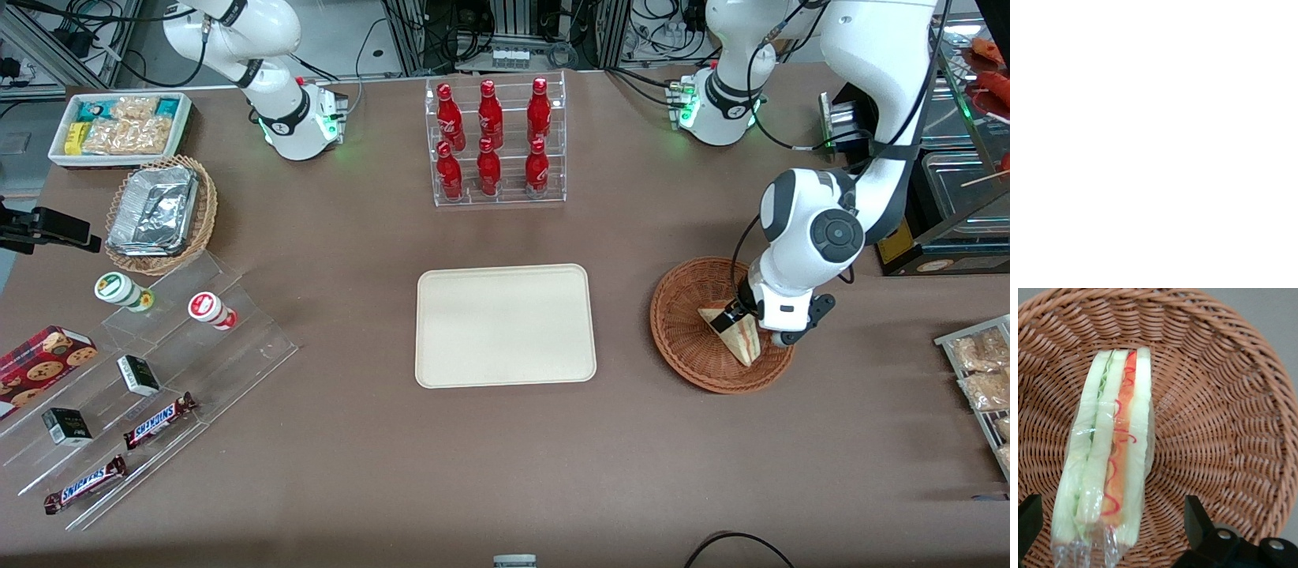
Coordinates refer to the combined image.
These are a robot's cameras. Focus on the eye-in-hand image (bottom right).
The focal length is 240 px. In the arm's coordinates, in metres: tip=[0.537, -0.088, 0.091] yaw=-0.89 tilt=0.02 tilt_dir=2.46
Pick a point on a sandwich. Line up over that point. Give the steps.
Sandwich: at (1109, 449)
Spot straight below the gripper: (1115, 499)
Error right in the picture ≈ -0.001 m
Error up in the picture ≈ 0.039 m
Picture right, in the arm's axes = (cos(yaw), sin(yaw)) = (cos(-0.89), sin(-0.89)) = (0.629, -0.777)
Picture up, in the arm's axes = (-sin(yaw), cos(yaw)) = (0.777, 0.629)
Move = error right × picture right + error up × picture up = -0.001 × (0.629, -0.777) + 0.039 × (0.777, 0.629) = (0.030, 0.025) m
New position = tip + move = (0.537, -0.088) + (0.030, 0.025) = (0.567, -0.063) m
Length of the move = √(0.030² + 0.025²) = 0.039 m
Lined up before the move (within 0.02 m)? 0.039 ≥ 0.02, so no
